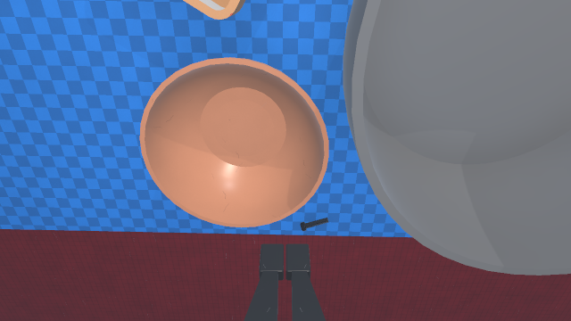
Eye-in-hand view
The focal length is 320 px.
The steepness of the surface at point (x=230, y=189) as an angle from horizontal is 53 degrees.
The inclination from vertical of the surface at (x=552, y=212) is 8 degrees.
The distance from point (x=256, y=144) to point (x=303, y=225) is 8.6 centimetres.
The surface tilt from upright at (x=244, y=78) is 46 degrees.
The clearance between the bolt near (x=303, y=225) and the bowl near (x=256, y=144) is 5.0 centimetres.
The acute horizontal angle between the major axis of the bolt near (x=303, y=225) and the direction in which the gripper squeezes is 20 degrees.
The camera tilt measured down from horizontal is 62 degrees.
